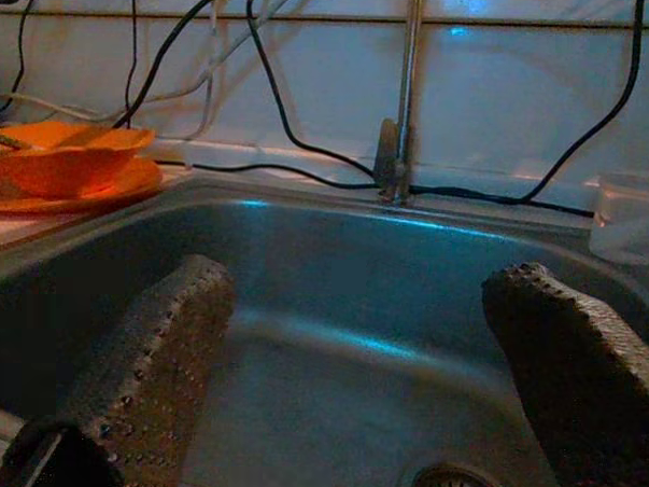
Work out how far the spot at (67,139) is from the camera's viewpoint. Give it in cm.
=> 52.9 centimetres.
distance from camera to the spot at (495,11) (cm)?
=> 42.7 centimetres.
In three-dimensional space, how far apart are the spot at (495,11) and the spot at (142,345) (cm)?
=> 48.2 centimetres.
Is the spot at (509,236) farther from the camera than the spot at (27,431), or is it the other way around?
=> The spot at (509,236).
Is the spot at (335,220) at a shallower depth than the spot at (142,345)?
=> No.
